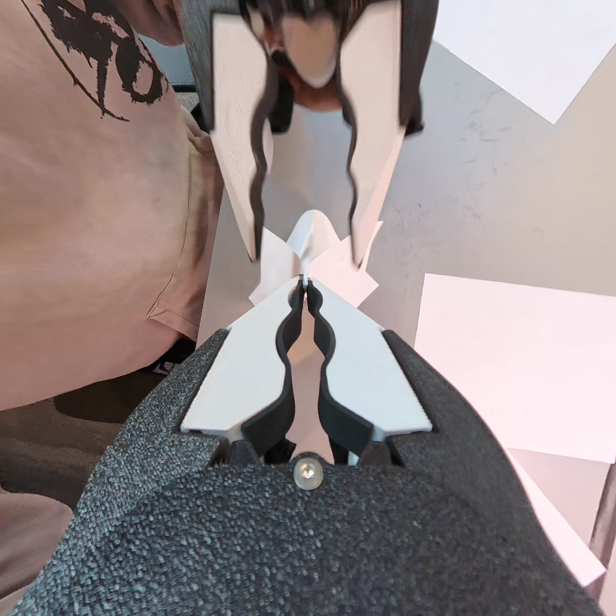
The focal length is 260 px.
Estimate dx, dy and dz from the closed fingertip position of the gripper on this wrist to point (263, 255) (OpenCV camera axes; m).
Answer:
(-0.053, -0.048, 0.154)

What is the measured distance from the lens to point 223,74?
0.114m

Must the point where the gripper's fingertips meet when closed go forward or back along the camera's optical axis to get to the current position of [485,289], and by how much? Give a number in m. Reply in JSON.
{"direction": "forward", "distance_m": 0.189}

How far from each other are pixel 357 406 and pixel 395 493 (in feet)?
0.074

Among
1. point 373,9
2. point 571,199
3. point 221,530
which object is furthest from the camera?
point 571,199

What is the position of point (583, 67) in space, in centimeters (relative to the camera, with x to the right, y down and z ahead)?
(34.5, -30.1, 32.4)

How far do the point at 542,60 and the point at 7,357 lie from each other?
0.662m

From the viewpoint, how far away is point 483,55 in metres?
0.328

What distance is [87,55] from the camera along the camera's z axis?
22.8 cm

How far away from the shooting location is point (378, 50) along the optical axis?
105mm

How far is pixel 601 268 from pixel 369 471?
0.470 m

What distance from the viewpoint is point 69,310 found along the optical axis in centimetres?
24.7

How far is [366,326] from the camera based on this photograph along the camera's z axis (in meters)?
0.099

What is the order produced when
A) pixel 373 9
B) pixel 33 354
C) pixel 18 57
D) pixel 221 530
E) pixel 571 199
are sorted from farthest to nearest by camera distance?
pixel 571 199 > pixel 33 354 > pixel 18 57 > pixel 373 9 > pixel 221 530

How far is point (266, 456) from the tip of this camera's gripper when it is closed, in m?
0.297

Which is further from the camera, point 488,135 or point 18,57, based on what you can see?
point 488,135

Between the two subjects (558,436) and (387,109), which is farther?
(558,436)

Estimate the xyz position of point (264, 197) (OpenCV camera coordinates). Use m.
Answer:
(-0.058, -0.148, 0.348)

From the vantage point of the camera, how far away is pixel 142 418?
0.216 feet

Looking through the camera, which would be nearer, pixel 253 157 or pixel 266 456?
pixel 253 157

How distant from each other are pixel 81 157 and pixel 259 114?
22.2cm

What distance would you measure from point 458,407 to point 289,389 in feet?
0.152

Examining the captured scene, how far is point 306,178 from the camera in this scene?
0.345 meters

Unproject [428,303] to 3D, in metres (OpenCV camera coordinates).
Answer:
(0.161, -0.006, 0.346)

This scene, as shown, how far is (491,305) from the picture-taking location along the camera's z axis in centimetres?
34.2

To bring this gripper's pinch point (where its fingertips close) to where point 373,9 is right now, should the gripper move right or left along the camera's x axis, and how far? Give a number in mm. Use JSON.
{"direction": "right", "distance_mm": 25}

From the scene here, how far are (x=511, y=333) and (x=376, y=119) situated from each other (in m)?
0.352
